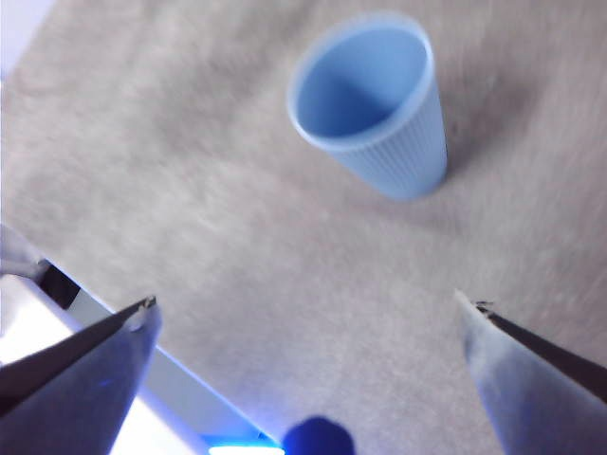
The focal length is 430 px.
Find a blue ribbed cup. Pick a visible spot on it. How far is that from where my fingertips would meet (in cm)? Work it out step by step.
Where the fingertips would meet: pixel (310, 308), depth ≈ 13.4 cm
Blue ribbed cup: pixel (365, 103), depth ≈ 29.3 cm
Forward = object depth - fingertip depth = 29.3 - 13.4 = 15.9 cm
Right of the fingertips ≈ 3.7 cm
Down from the fingertips ≈ -11.0 cm
Straight-line distance = √(forward² + right² + down²) = √(15.9² + 3.7² + (-11.0)²) = 19.7 cm
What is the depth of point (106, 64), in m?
0.582
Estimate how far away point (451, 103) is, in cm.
32.0
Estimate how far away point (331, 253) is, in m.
0.326
